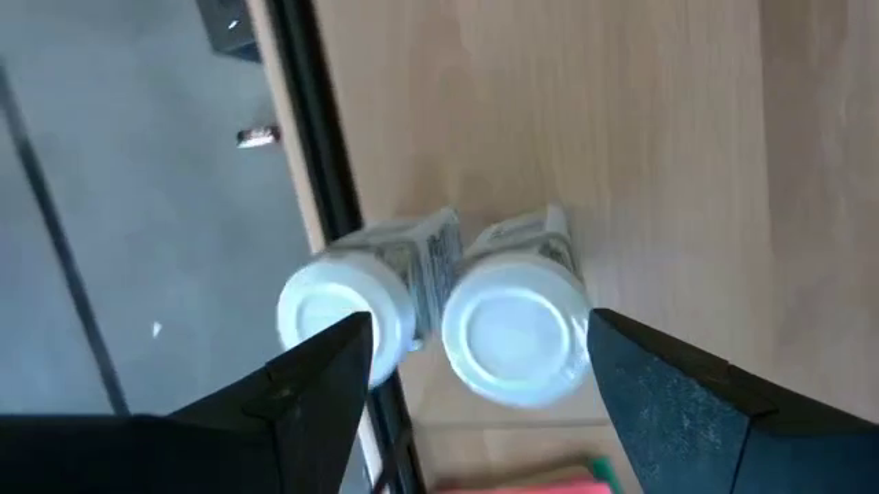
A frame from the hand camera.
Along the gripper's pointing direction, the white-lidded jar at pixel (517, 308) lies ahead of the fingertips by 0.017 m.
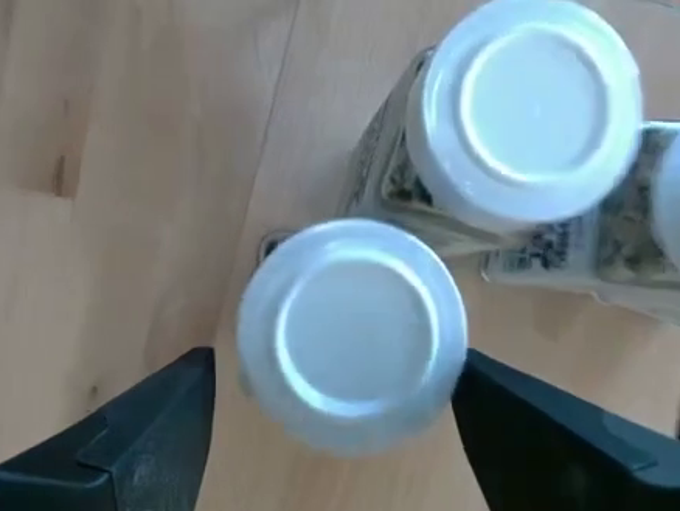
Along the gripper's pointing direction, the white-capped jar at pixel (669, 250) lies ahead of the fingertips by 0.011 m.
